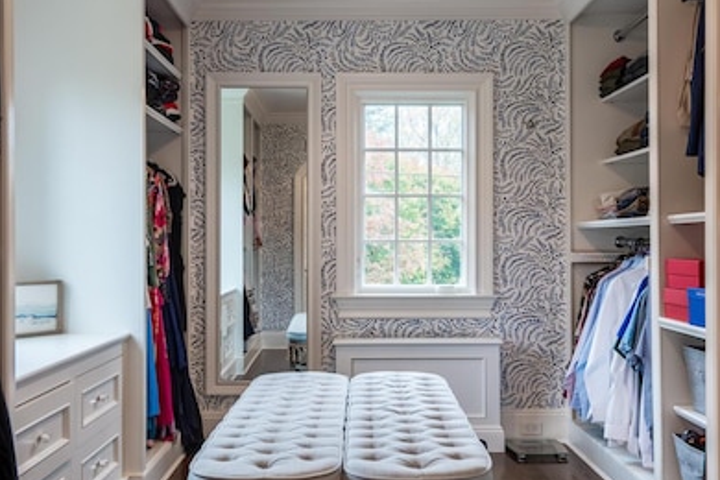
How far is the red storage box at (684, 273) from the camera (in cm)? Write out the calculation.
Endpoints: (664, 273), (704, 273)
Physical span ≈ 15.4 cm
Span in pixels = 704 − 664 = 40 px
Focal length ≈ 660 px
Distance = focal length × physical span / span in pixels = 660 × 15.4 / 40 = 254.1 cm
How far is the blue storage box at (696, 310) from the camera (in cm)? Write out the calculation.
Endpoints: (696, 287), (697, 327)
Physical span ≈ 14.6 cm
Span in pixels = √((697 − 696)² + (327 − 287)²) = 40 px
Distance = focal length × physical span / span in pixels = 660 × 14.6 / 40 = 240.9 cm
